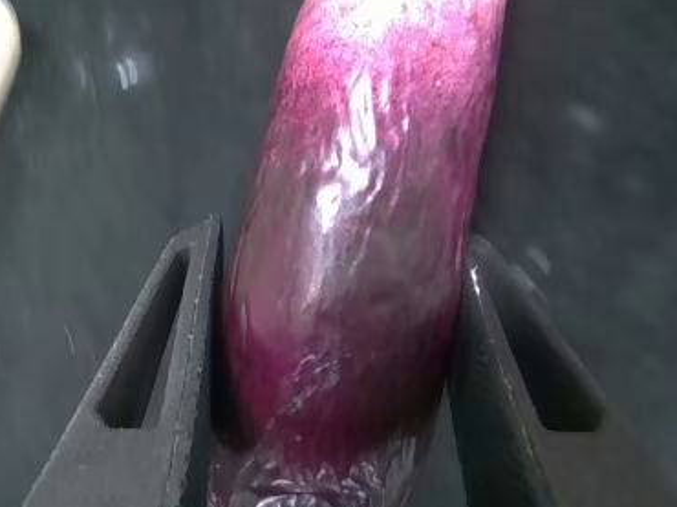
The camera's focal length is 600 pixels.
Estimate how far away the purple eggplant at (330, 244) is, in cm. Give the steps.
Actual size: about 4.5 cm
Edges: (239, 230), (462, 266)
Apparent size = sqrt((462 - 239)^2 + (266 - 230)^2) = 226 px
Distance = focal length * actual size / apparent size = 600 * 4.5 / 226 = 11.9 cm
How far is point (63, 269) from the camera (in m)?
0.143
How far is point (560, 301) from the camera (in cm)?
13.8
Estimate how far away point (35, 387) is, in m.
0.149
